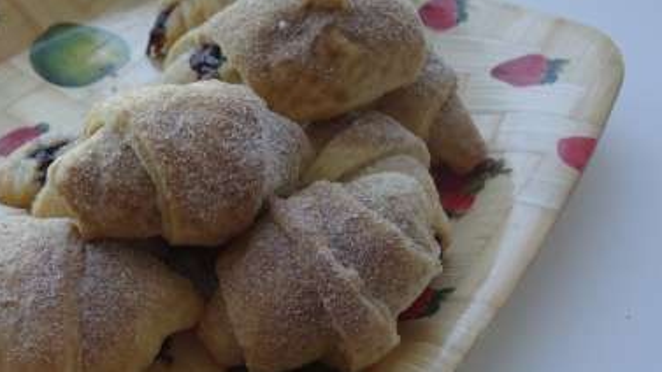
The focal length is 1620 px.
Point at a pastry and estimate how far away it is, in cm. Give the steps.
Position in the image: (172, 165)
Edge pixels: (43, 190), (306, 141)
Size in the image = sqrt((306 - 43)^2 + (190 - 141)^2) = 268 px
Physical size ≈ 8.0 cm
Distance from the camera = focal length * physical size / size in the image = 1620 * 8.0 / 268 = 48.4 cm
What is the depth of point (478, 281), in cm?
50.0
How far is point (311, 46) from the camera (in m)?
0.52
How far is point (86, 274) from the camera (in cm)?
48.0
